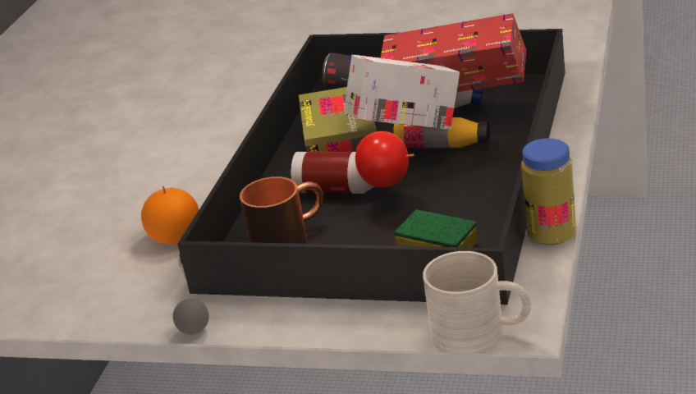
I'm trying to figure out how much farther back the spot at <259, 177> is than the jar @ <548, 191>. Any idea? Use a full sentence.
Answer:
In this image, the spot at <259, 177> is behind the jar @ <548, 191> by roughly 0.29 metres.
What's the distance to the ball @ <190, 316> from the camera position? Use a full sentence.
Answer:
In camera coordinates, the ball @ <190, 316> has a depth of 1.54 metres.
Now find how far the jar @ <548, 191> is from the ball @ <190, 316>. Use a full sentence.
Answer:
Measured in 3D, the distance from the ball @ <190, 316> to the jar @ <548, 191> is 0.45 metres.
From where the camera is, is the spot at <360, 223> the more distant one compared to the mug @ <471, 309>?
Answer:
yes
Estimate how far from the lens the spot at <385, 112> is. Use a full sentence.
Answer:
The spot at <385, 112> is at a depth of 1.75 metres.
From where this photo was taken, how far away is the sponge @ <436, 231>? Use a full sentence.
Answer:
Looking through the camera, the sponge @ <436, 231> is about 1.62 metres away.
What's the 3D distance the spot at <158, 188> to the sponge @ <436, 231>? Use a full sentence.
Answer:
The real-world distance between the spot at <158, 188> and the sponge @ <436, 231> is approximately 0.47 metres.
